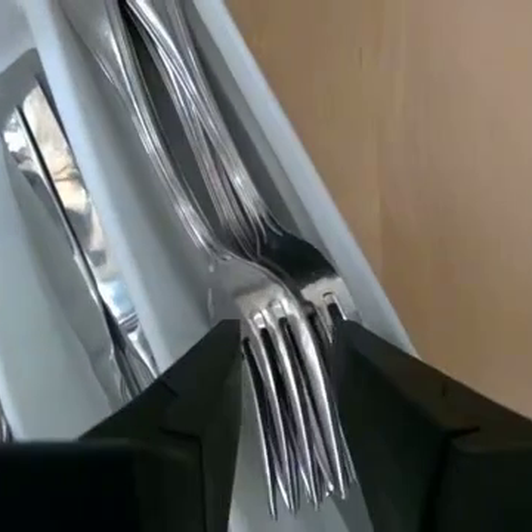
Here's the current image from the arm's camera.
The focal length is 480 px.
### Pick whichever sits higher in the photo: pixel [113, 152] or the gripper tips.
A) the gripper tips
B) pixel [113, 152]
B)

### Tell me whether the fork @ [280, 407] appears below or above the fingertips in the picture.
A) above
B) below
B)

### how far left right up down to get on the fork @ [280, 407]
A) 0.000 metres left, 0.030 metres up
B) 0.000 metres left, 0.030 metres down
B)

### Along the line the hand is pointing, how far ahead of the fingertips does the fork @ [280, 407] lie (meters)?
0.018 metres

